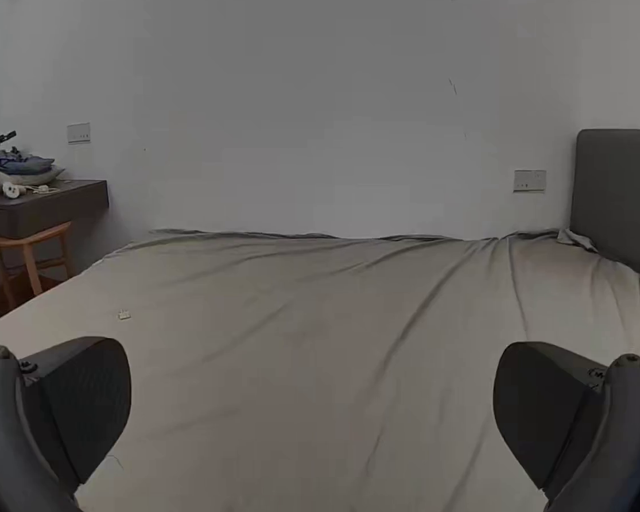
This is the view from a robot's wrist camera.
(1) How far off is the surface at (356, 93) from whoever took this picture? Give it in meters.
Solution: 1.173 m
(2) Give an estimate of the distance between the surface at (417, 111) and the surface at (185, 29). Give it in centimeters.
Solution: 108.0 cm
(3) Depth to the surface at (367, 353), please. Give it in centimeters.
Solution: 66.4 cm
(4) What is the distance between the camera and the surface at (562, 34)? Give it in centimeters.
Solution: 96.7 cm
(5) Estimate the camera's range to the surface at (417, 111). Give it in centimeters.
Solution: 118.2 cm
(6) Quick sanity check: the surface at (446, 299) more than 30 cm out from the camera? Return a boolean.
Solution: true
